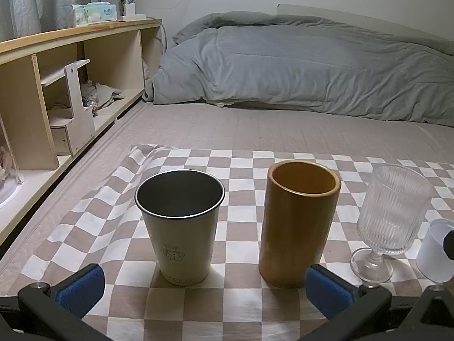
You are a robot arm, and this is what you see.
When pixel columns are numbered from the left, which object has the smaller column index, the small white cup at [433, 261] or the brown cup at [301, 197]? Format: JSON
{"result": "the brown cup"}

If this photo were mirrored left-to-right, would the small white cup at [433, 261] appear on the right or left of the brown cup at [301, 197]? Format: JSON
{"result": "left"}

